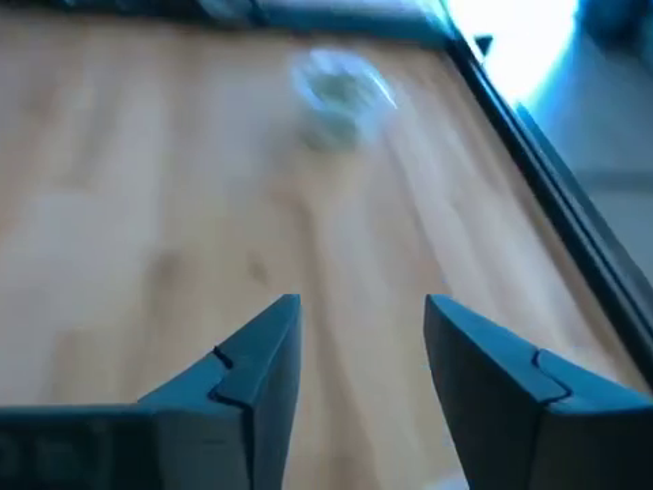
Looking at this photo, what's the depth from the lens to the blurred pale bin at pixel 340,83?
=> Somewhere near 38.9 centimeters.
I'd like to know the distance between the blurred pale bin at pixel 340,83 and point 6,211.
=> ~27.7 centimeters
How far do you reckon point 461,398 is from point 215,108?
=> My estimate is 39.3 centimeters.
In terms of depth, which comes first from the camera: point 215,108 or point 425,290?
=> Point 425,290, by the look of it.
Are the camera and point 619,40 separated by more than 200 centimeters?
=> Yes.
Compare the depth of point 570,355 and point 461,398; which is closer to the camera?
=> Point 461,398 sits closer.
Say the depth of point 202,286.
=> Around 30.3 centimeters.
